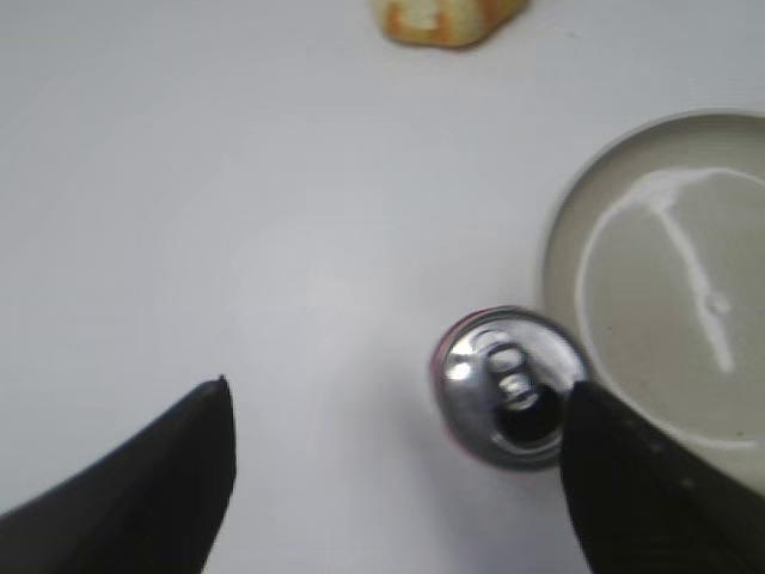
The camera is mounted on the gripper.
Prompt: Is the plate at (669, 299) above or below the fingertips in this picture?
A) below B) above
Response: B)

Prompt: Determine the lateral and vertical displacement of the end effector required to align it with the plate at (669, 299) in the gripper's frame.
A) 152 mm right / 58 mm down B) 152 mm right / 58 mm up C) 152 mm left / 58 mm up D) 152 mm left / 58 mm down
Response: A)

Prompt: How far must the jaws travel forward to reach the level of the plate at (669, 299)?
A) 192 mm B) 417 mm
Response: A)

